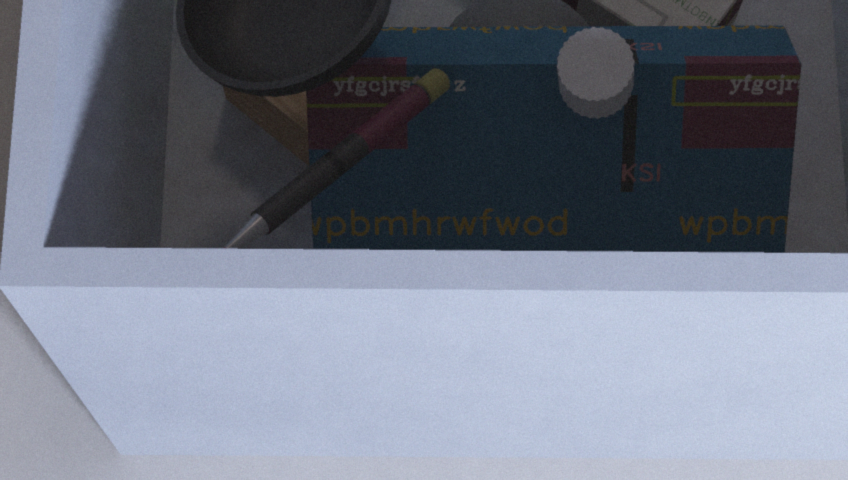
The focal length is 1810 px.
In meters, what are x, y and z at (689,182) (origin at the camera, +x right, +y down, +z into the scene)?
(0.097, -0.021, 0.660)

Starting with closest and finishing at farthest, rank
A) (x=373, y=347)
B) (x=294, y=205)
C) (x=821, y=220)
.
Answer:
(x=373, y=347), (x=294, y=205), (x=821, y=220)

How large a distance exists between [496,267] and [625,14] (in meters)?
0.25

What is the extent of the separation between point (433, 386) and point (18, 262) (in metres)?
0.16

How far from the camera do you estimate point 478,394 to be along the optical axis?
24.00 inches

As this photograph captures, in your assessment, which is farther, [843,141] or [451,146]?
[843,141]

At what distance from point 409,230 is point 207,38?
4.03 inches

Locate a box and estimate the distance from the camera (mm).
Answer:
(557, 161), 657 mm

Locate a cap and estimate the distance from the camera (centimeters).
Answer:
[595,72], 61.6 centimeters

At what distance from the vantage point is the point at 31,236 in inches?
19.74

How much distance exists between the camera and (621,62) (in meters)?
0.61

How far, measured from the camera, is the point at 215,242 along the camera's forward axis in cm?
73.0

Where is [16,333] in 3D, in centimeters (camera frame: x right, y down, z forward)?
(-16.2, 3.7, 72.0)

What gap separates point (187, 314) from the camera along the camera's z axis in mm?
522

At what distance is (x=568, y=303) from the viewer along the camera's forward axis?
509mm

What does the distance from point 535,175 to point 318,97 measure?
0.08m

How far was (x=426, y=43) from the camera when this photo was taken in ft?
2.16

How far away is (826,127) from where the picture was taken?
0.75m

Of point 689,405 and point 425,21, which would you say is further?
point 425,21
